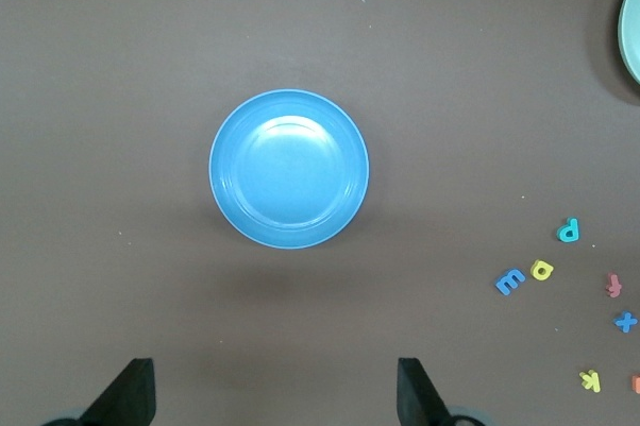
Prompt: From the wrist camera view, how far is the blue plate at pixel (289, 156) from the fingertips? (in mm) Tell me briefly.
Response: 382 mm away.

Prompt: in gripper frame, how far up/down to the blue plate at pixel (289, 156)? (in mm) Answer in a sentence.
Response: The gripper should go 100 mm up.

